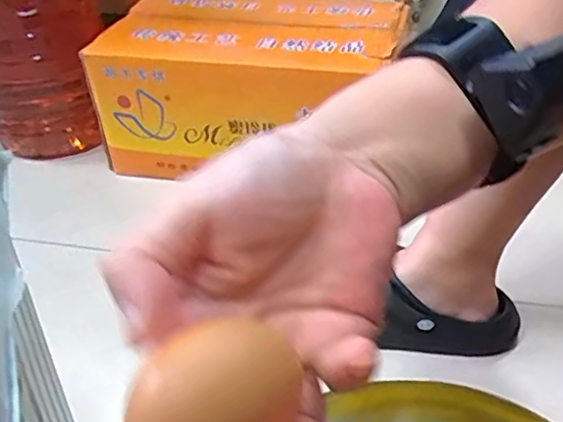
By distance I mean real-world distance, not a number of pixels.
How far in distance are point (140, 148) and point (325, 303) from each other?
735 millimetres

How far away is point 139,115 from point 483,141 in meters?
0.697

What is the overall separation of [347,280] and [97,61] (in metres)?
0.700

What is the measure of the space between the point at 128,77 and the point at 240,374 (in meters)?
0.733

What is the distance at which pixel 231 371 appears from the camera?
0.580 ft

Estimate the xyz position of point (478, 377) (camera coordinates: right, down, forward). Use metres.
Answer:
(0.195, 0.165, 0.596)

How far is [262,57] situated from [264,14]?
0.477 ft

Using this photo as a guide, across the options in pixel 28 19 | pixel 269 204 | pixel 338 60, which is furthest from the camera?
pixel 28 19

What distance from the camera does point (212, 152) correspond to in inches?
34.37

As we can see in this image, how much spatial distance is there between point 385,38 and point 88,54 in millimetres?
386

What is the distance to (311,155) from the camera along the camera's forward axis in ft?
0.713

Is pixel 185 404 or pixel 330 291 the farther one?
pixel 330 291

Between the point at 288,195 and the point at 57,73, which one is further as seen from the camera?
the point at 57,73

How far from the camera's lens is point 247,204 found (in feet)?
0.660

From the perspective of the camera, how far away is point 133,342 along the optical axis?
0.185 m

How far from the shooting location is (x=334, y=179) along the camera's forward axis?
218 millimetres

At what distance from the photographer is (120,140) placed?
35.26 inches

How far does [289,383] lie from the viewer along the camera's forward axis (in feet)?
0.606

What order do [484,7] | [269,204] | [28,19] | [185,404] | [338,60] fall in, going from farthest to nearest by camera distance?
[28,19]
[338,60]
[484,7]
[269,204]
[185,404]

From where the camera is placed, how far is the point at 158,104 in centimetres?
85.4

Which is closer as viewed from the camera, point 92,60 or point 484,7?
point 484,7

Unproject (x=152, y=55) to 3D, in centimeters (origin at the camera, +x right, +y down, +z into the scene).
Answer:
(-16.3, -19.9, 81.2)

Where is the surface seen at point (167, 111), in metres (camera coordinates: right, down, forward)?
(-0.149, -0.132, 0.837)
